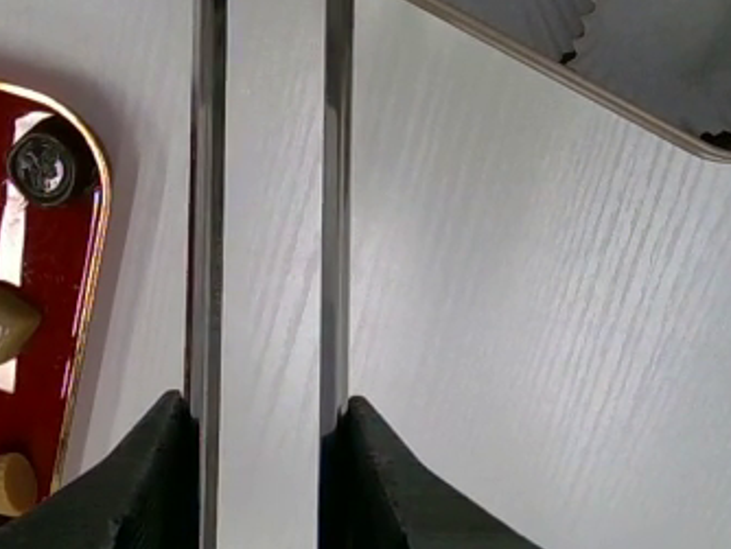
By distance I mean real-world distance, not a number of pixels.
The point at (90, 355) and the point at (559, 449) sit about 16.6 cm from each other.
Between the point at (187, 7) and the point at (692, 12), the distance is 14.4 cm.
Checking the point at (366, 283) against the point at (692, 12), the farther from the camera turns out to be the point at (366, 283).
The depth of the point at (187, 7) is 25.9 cm.
